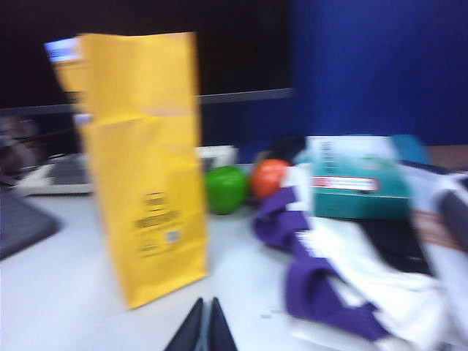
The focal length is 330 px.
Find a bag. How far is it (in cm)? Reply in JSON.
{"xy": [145, 161], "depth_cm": 32.7}
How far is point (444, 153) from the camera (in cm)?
63.5
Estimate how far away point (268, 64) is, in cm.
56.1
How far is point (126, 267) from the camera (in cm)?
35.2
